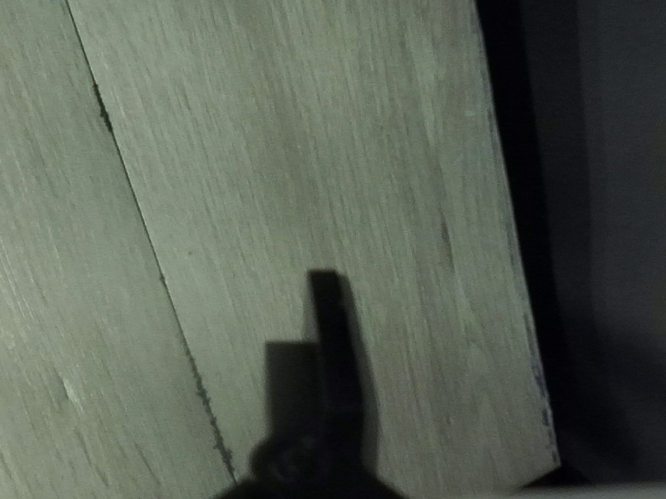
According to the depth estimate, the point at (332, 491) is 10 centimetres from the camera.
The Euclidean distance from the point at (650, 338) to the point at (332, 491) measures 37 centimetres.
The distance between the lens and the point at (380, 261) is 38 centimetres.
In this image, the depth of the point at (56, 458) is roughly 34 centimetres.
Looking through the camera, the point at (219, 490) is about 38 centimetres away.
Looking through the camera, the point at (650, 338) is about 43 centimetres away.
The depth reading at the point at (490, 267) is 40 centimetres.
